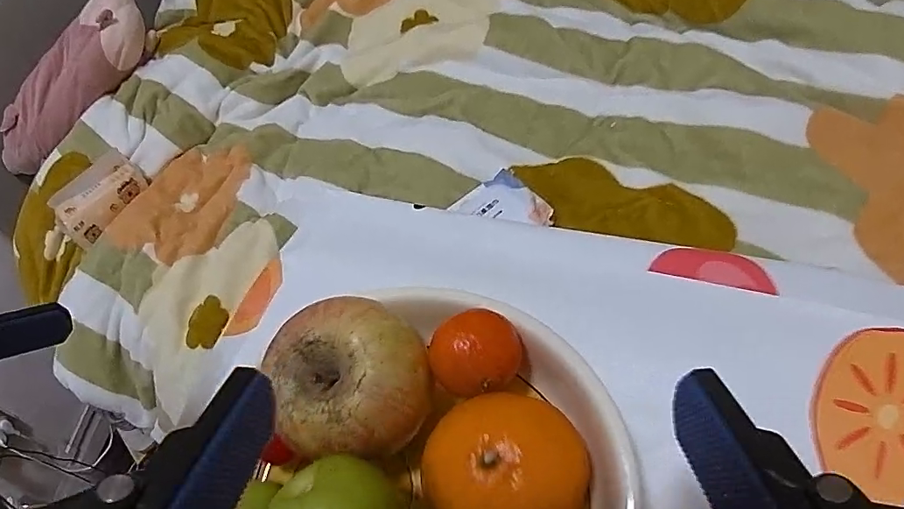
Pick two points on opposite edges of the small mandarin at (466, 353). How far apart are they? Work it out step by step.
True size ≈ 3.8 cm
Edges: (429, 363), (523, 340)
Size in the image = √((523 - 429)² + (363 - 340)²) = 97 px
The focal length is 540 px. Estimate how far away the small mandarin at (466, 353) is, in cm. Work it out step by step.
Depth = focal length · true size / size in the image = 540 · 3.8 / 97 = 21.2 cm
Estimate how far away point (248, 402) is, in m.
0.099
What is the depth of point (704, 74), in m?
0.561
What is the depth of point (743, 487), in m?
0.078
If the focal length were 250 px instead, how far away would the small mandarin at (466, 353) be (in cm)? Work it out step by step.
Depth = focal length · true size / size in the image = 250 · 3.8 / 97 = 9.8 cm
